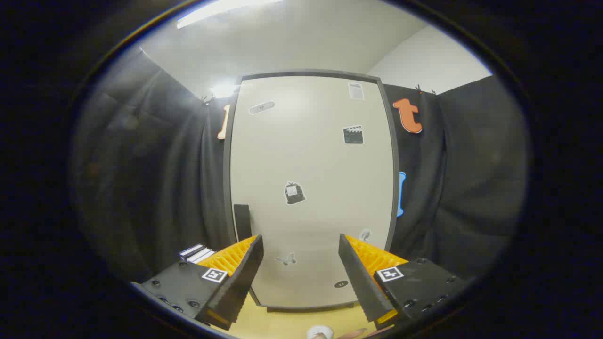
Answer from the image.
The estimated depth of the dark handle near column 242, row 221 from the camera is 25.6cm.
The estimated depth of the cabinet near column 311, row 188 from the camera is 28.2cm.
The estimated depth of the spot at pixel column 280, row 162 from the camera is 28.2cm.
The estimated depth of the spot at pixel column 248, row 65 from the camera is 134.8cm.
